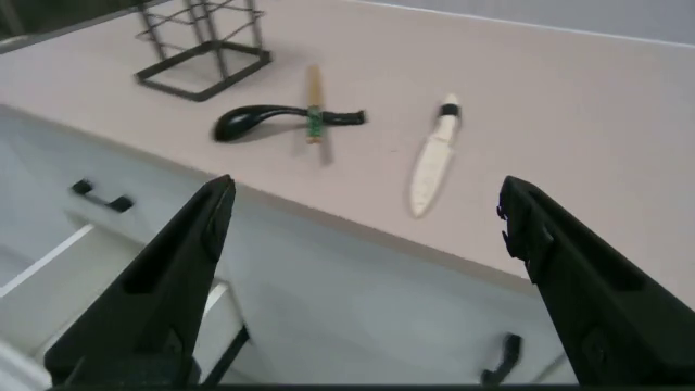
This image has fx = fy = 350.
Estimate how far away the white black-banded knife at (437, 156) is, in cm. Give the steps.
True size ≈ 2.9 cm
Edge pixels: (421, 150), (449, 162)
Size in the image = √((449 - 421)² + (162 - 150)²) = 30 px
Depth = focal length · true size / size in the image = 350 · 2.9 / 30 = 33.8 cm
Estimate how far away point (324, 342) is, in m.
0.51
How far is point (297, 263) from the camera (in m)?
0.40
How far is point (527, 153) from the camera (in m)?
0.36
